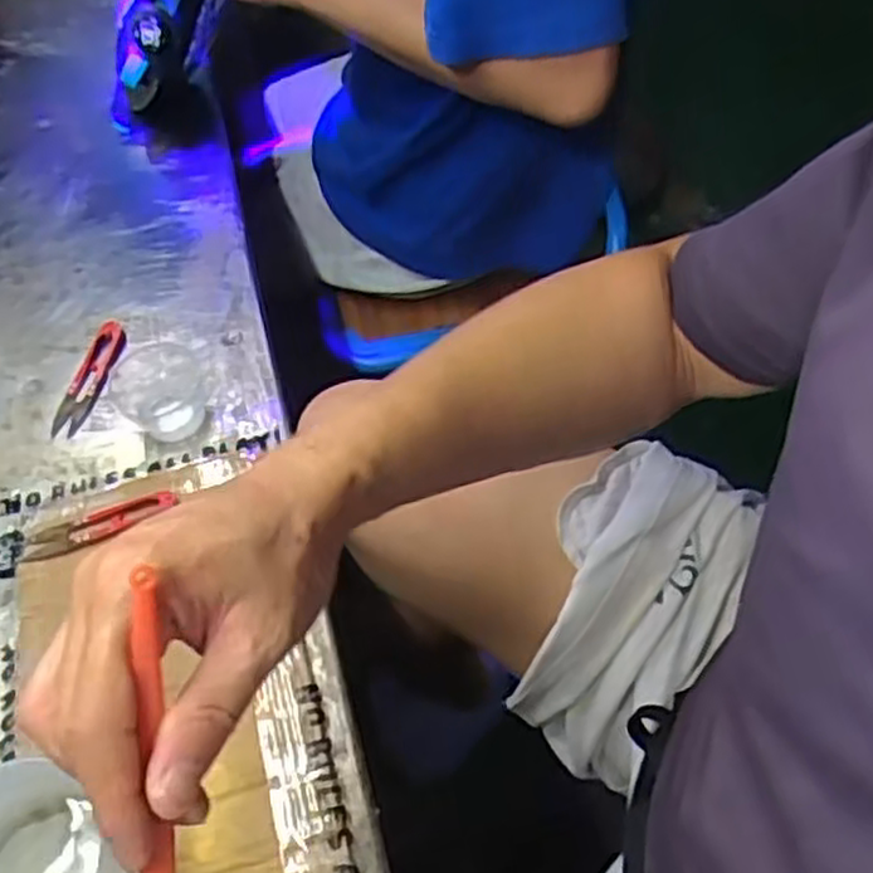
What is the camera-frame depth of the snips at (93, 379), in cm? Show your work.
Edges: (115, 321), (54, 438)
Physical size parallel to the image plane: about 9.9 cm
Apparent size = sqrt((115 - 54)^2 + (438 - 321)^2) = 132 px
Focal length: about 890 px
Depth = focal length * physical size / apparent size = 890 * 9.9 / 132 = 66.8 cm
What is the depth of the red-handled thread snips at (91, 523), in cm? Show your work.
Edges: (21, 554), (179, 498)
Physical size parallel to the image plane: about 10.9 cm
Apparent size = sqrt((179 - 21)^2 + (554 - 498)^2) = 168 px
Depth = focal length * physical size / apparent size = 890 * 10.9 / 168 = 57.7 cm
